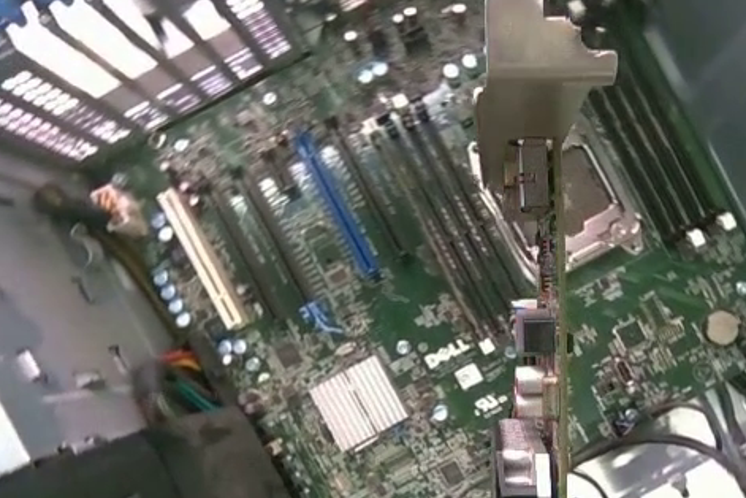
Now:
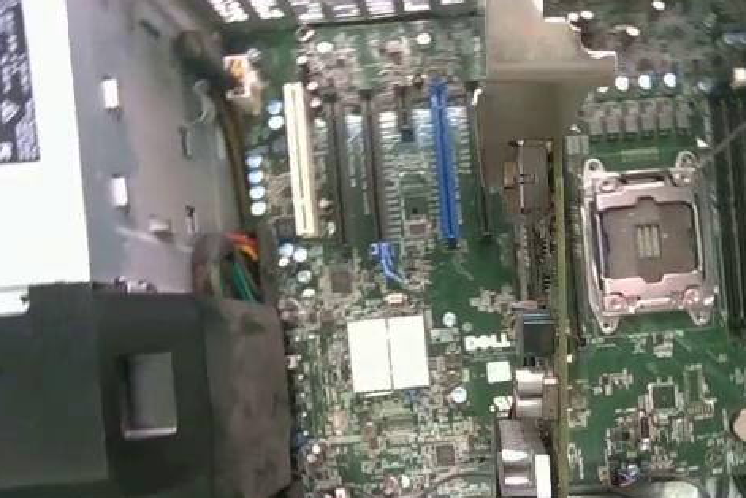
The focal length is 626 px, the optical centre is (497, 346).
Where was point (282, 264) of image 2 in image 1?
[227, 361]
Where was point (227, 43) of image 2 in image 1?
[90, 178]
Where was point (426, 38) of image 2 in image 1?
[272, 96]
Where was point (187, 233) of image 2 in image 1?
[120, 373]
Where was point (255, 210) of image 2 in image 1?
[181, 322]
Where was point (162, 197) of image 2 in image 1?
[79, 350]
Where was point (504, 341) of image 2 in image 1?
[462, 346]
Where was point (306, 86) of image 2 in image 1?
[178, 188]
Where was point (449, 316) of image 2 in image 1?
[401, 344]
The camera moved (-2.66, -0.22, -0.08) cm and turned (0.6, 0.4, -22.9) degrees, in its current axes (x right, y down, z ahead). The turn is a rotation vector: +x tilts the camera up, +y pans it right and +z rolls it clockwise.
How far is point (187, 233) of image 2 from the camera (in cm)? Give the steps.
Same point in image 1: (120, 373)
Lens distortion: small
Corrected for the turn = (120, 373) rotated by (-0.6, -0.4, 22.9) degrees = (132, 229)
Shift in x = 132 - 187 = -55 px
Pixels from centre = 132 - 497 = -365 px
Depth = (focal length × move right - pixels from centre × move ahead) / shift = (626 × (-2.66) - (-365) × (-0.08)) / (-55) = (-1665.16 - 29.2) / (-55) = -1694.36 / (-55) = 30.8 cm
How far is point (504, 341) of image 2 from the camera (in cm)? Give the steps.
Same point in image 1: (462, 346)
Lens distortion: small
Corrected for the turn = (462, 346) rotated by (-0.6, -0.4, 22.9) degrees = (459, 338)
Shift in x = 459 - 504 = -45 px
Pixels from centre = 459 - 497 = -38 px
Depth = (focal length × move right - pixels from centre × move ahead) / shift = (626 × (-2.66) - (-38) × (-0.08)) / (-45) = (-1665.16 - 3.04) / (-45) = -1668.2 / (-45) = 37.1 cm
